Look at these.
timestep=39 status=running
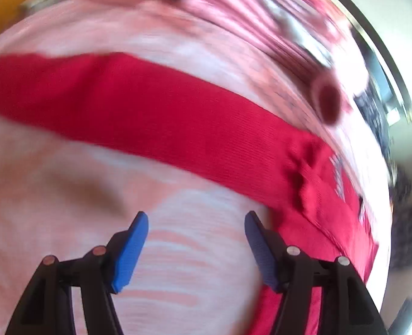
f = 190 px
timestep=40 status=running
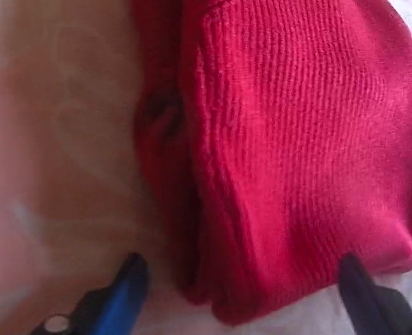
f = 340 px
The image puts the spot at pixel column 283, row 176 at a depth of 4.8 in.
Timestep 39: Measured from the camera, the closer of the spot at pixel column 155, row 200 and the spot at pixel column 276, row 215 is the spot at pixel column 155, row 200.
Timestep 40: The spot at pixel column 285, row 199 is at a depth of 4.8 in.
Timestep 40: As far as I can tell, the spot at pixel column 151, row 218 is 5.1 in from the camera.
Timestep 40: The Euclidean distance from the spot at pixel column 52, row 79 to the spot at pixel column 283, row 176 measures 3.9 in.
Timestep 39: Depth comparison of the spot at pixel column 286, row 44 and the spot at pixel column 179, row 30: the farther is the spot at pixel column 286, row 44.
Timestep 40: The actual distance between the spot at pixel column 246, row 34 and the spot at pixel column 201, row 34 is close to 0.7 in.
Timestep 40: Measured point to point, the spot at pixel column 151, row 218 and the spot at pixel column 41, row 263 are 1.8 in apart.
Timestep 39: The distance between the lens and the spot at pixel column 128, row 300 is 4.0 in.
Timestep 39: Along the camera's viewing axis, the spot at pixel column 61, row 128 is 4.6 in out.
